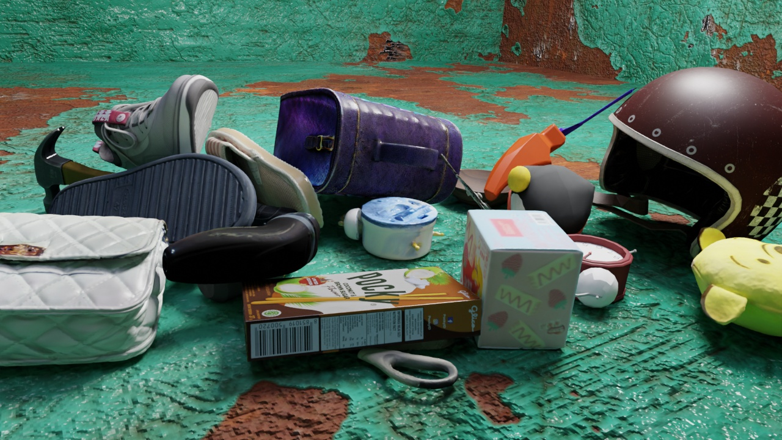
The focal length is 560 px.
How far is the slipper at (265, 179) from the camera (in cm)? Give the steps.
Edges: (206, 141), (323, 217)
True span parallel to the image plane ~ 17.6 cm
Span in the image = sqrt((323 - 206)**2 + (217 - 141)**2) = 140 px
Depth = focal length * true span / span in the image = 560 * 17.6 / 140 = 70.4 cm
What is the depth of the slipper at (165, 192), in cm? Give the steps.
Edges: (51, 213), (241, 171)
True span parallel to the image plane ~ 20.6 cm
Span in the image = sqrt((241 - 51)**2 + (213 - 171)**2) = 195 px
Depth = focal length * true span / span in the image = 560 * 20.6 / 195 = 59.2 cm
